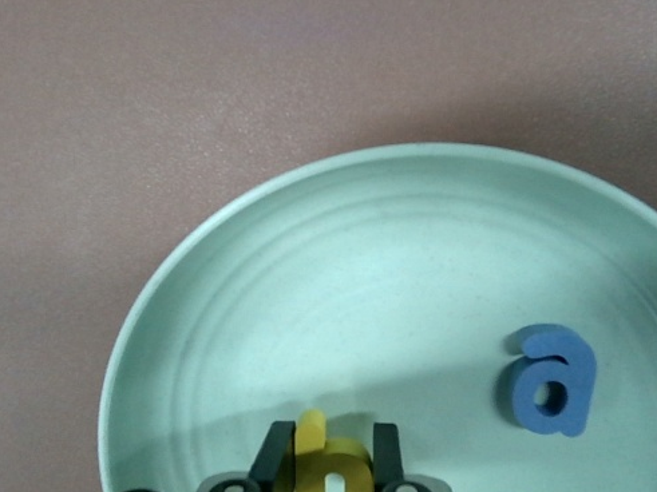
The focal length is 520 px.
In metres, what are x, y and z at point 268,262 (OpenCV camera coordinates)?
(-0.018, 0.005, 0.163)

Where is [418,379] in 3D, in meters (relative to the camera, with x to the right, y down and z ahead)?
(0.029, 0.043, 0.164)

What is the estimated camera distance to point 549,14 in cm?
14.5

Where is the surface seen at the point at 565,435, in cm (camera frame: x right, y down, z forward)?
(7.2, 5.8, 15.0)

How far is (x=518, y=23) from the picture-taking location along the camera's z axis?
0.481 ft

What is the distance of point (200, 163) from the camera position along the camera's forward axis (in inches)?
6.63

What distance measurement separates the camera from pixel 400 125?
0.16 metres

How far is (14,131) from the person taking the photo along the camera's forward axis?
177 millimetres

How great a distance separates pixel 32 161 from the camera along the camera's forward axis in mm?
177

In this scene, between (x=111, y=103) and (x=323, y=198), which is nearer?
(x=323, y=198)

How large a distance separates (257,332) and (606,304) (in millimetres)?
109

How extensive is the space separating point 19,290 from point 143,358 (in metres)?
0.06

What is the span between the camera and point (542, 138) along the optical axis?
0.493 feet

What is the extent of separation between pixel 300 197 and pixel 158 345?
0.07 meters

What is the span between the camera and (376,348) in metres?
0.17

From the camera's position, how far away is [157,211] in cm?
17.4

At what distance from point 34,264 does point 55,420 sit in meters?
0.06

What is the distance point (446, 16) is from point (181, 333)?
0.12 metres

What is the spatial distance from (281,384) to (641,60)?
0.482ft
